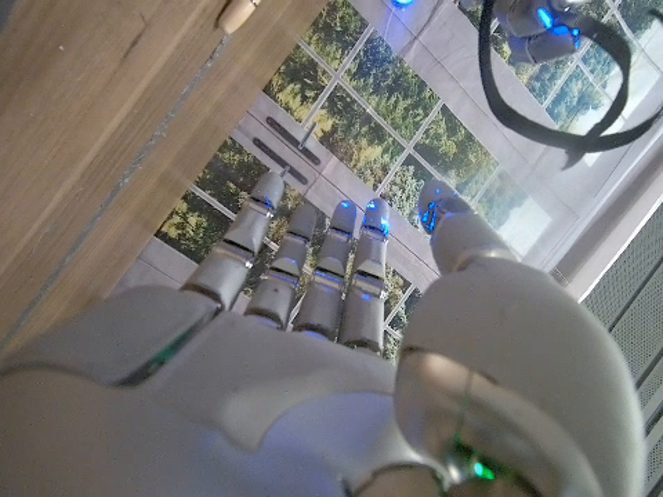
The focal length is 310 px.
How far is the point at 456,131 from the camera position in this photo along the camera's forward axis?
659 mm

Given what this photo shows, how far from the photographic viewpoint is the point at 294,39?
1.883 ft

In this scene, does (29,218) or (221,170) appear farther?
(221,170)

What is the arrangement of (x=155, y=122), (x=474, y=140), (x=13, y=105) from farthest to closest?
(x=474, y=140) → (x=155, y=122) → (x=13, y=105)

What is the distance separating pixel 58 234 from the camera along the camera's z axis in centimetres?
32.6

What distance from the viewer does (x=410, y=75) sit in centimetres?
63.3

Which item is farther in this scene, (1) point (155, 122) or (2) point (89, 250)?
(2) point (89, 250)

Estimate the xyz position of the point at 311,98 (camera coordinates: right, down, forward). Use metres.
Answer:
(-0.035, -0.269, 0.619)

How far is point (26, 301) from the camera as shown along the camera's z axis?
360 mm

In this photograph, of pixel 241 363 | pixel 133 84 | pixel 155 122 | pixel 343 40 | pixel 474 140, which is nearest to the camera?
pixel 241 363

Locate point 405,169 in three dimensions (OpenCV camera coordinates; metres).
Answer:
(0.163, -0.158, 0.662)

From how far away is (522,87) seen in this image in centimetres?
65.4

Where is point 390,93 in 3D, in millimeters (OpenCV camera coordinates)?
(124, -293, 634)

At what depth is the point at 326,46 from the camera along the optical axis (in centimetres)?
60.9

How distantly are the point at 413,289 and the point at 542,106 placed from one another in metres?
0.48

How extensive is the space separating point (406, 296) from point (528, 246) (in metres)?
0.33

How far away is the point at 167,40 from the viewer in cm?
27.3

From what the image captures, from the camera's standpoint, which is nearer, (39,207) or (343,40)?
(39,207)

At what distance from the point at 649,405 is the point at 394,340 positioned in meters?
1.03

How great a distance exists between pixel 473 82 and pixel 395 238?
0.35 metres

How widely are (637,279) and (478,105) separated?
47.59 inches

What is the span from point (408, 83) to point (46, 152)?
23.21 inches

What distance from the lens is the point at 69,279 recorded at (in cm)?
42.1
